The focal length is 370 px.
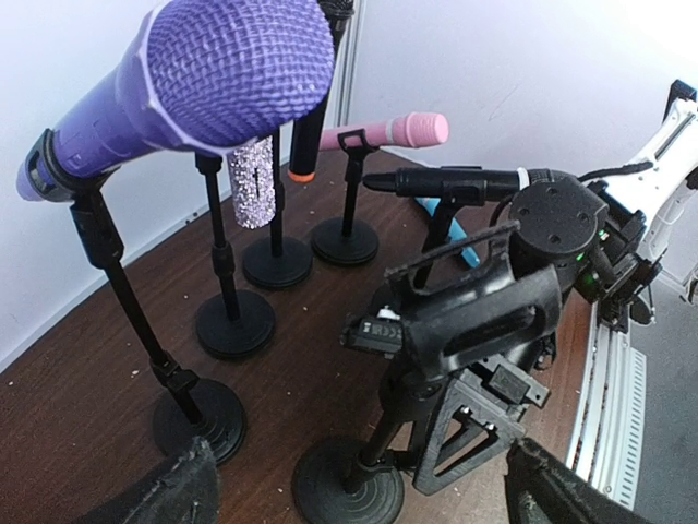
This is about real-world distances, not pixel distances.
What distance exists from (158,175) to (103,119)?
21.13 inches

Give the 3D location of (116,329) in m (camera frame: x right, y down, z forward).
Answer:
(-0.344, 0.079, 0.440)

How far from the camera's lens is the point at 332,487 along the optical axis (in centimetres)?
33.2

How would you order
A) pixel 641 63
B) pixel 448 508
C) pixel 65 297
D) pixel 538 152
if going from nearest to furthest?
pixel 448 508 < pixel 65 297 < pixel 641 63 < pixel 538 152

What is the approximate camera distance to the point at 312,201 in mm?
694

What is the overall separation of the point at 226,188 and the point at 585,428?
75.7 centimetres

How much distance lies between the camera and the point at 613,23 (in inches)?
18.99

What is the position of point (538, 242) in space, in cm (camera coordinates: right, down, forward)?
(10.4, -1.7, 19.5)

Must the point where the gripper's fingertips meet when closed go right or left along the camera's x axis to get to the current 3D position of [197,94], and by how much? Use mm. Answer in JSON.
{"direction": "left", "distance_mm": 36}

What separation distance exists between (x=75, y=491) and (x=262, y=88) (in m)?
0.464

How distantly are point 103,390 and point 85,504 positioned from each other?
0.491 feet

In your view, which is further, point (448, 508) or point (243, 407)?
point (243, 407)

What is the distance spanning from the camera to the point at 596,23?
1.653 ft

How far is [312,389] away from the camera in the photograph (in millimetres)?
426

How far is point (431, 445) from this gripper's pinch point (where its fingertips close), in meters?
0.134

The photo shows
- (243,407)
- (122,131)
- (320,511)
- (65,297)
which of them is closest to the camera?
(122,131)

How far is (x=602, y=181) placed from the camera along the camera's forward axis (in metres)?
0.268

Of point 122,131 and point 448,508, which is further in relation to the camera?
point 448,508

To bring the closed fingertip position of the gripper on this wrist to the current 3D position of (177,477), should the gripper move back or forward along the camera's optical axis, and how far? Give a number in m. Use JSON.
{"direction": "back", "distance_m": 0.022}

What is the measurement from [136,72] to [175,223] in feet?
2.052

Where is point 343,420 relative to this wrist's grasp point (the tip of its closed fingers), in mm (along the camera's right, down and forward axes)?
(-19, 118, 310)

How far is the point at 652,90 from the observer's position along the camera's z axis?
0.511 metres

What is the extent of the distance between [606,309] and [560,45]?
20.90 inches

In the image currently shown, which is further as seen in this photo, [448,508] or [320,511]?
[448,508]

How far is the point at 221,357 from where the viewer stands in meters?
0.435

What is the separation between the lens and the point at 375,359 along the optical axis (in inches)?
18.36

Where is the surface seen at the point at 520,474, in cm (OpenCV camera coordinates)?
(4.4, 5.4, 8.2)
